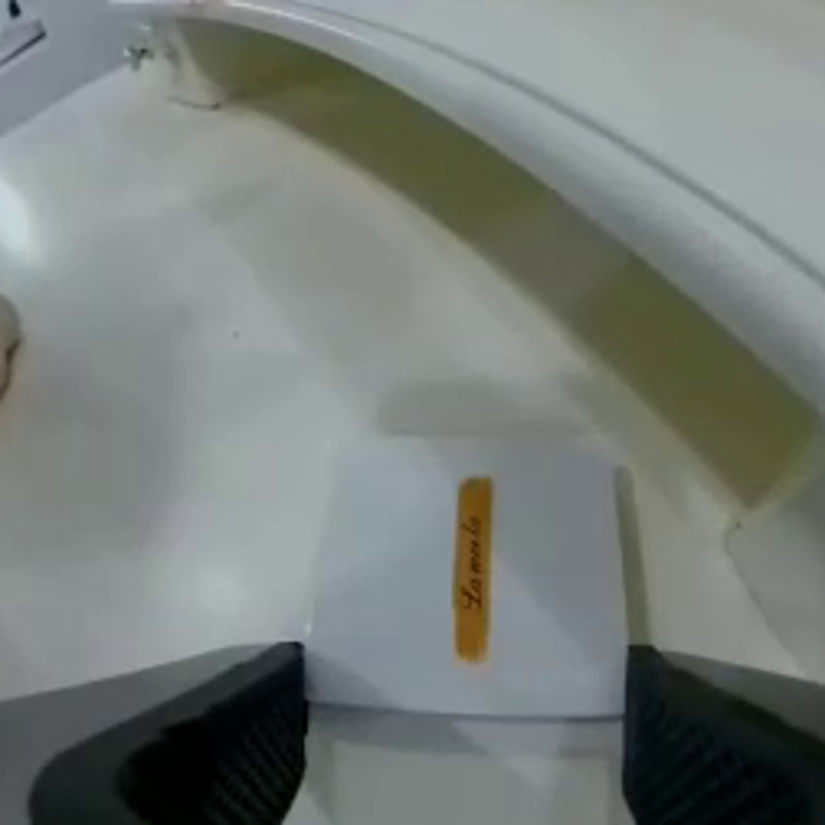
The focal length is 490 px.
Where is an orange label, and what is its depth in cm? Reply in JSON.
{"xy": [473, 577], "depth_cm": 10.4}
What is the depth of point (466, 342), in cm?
16.2
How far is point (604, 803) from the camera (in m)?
0.090
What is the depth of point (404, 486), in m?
0.114
